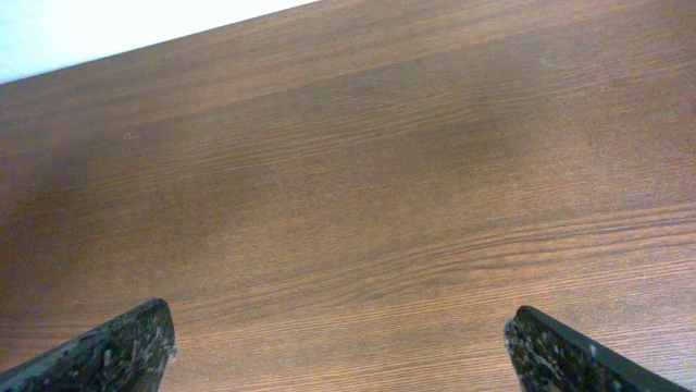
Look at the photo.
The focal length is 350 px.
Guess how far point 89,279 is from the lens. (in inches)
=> Approximately 15.6 in.
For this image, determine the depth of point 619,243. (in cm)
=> Approximately 31.8 cm.
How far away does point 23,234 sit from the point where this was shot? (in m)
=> Approximately 0.435 m.
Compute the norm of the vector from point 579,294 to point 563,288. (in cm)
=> Approximately 1.3 cm.
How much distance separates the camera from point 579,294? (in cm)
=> Approximately 30.8 cm.
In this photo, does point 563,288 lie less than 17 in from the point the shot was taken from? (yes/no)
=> Yes.
